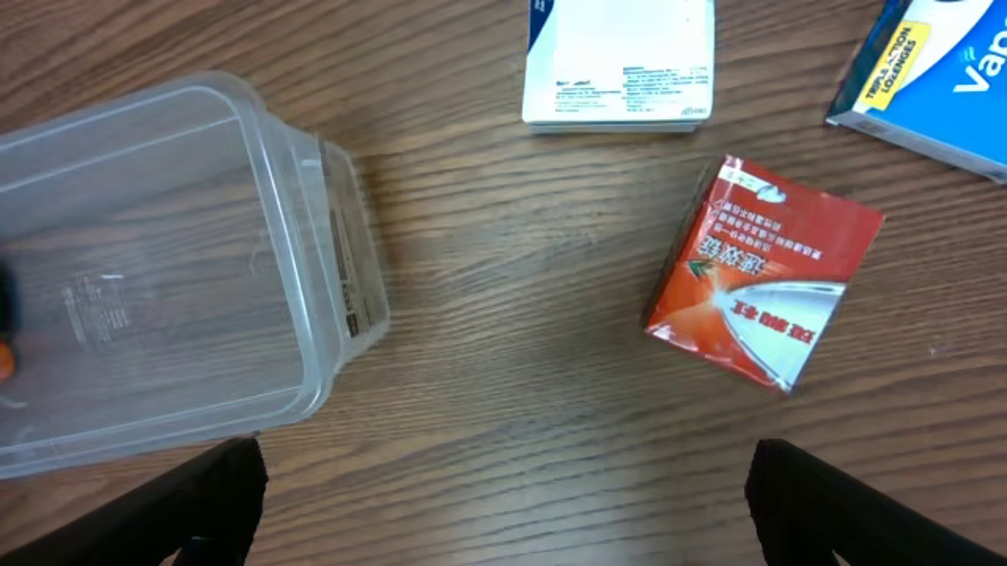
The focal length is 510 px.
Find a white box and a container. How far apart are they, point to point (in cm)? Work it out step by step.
White box: at (620, 52), depth ≈ 21.4 cm
Container: at (191, 258), depth ≈ 30.4 cm
Gap in the image plane ≈ 25.0 cm
Depth gap = 30.4 - 21.4 = 9.0 cm
Total distance = sqrt(gap in the image plane^2 + depth gap^2) = sqrt(25.0^2 + 9.0^2) = 26.6 cm
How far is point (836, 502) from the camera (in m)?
0.07
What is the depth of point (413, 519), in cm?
29.9
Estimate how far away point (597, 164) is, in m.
0.26
